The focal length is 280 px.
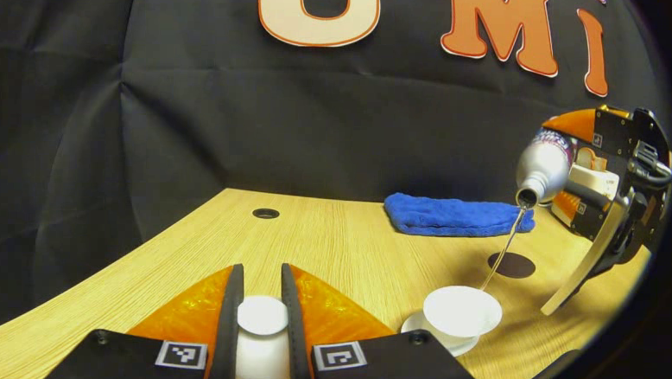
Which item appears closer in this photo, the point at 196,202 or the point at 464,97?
the point at 464,97

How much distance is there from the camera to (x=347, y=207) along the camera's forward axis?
2.231 feet

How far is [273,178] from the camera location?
2.237 ft

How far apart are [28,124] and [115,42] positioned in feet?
1.06

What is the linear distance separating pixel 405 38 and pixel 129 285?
0.71 metres

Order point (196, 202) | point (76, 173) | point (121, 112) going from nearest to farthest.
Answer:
point (76, 173)
point (121, 112)
point (196, 202)

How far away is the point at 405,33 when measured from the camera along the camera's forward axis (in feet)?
1.73

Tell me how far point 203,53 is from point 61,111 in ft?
1.22

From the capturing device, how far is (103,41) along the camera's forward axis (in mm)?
359

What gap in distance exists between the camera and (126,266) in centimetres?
26.2

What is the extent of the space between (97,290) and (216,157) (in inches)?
19.90

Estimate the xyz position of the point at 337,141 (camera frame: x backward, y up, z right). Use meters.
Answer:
(-0.640, 0.126, 0.005)

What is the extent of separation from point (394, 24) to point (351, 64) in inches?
6.03

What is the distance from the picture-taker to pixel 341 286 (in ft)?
1.15

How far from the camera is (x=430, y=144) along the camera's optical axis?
2.099 feet

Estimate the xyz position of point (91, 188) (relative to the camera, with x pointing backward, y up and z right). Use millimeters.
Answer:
(-429, -17, -520)

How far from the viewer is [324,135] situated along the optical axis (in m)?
0.63

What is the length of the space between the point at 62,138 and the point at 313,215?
56.5 cm

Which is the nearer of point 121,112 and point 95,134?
point 95,134

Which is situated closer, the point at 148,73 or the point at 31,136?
the point at 31,136

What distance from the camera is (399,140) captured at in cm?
63.7

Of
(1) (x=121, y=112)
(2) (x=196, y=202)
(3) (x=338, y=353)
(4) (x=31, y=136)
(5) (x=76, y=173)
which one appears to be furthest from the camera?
(2) (x=196, y=202)

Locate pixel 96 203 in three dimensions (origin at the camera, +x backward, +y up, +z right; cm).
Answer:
(-44.6, -5.8, -52.2)
